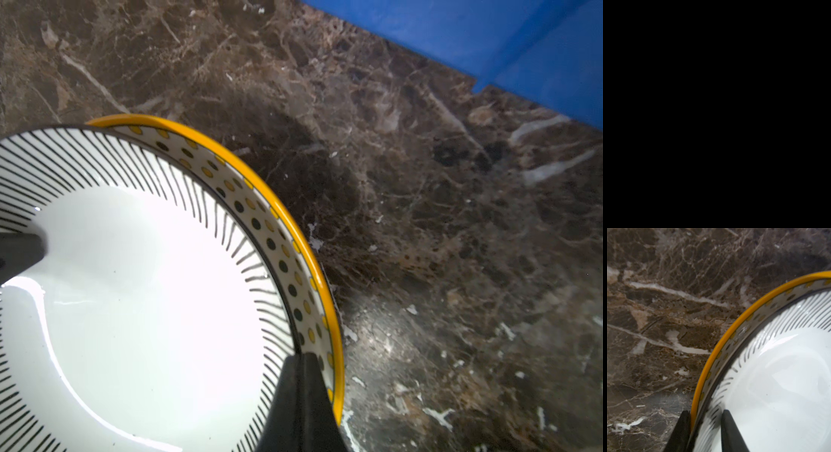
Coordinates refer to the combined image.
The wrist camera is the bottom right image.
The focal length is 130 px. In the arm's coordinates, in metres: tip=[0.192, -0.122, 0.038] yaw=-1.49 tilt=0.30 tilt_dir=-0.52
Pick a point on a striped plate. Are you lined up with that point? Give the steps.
Striped plate: pixel (802, 389)
Spot straight below the gripper: (696, 391)
Gap right in the image: about 0.094 m
Gap up in the image: about 0.007 m
Image right, in the arm's axes = (cos(yaw), sin(yaw)) = (cos(-1.49), sin(-1.49)) = (0.081, -0.997)
Image up, in the arm's axes = (-sin(yaw), cos(yaw)) = (0.997, 0.081)
Move = gap right * image right + gap up * image up = 0.094 * (0.081, -0.997) + 0.007 * (0.997, 0.081) = (0.015, -0.093) m
Target = tip + move = (0.192, -0.122) + (0.015, -0.093) = (0.207, -0.215) m
Distance to move = sqrt(0.015^2 + (-0.093)^2) = 0.094 m
Lined up (within 0.02 m)? 0.094 >= 0.02, so no
